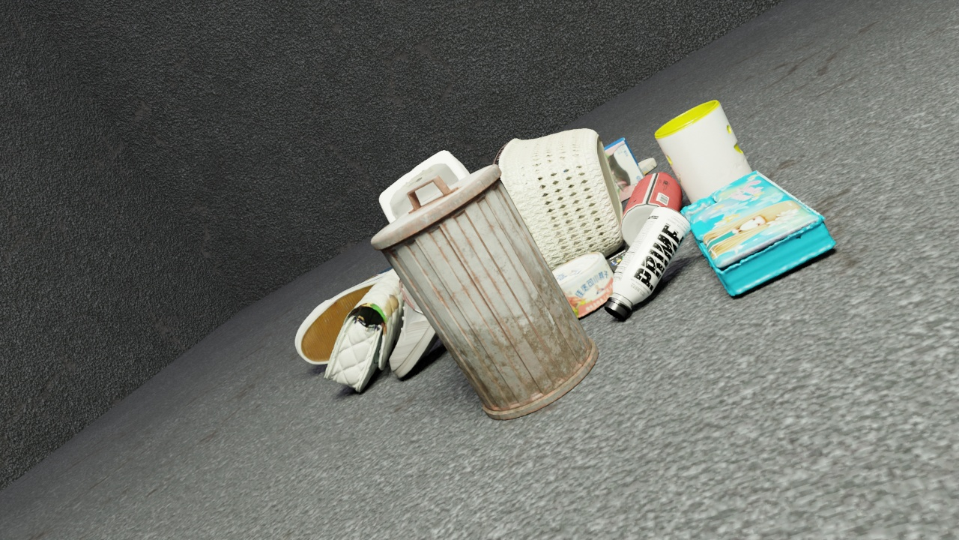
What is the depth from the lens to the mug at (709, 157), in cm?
83.7
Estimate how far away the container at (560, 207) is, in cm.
92.1
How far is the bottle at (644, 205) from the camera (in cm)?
84.7
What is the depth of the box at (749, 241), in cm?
65.7
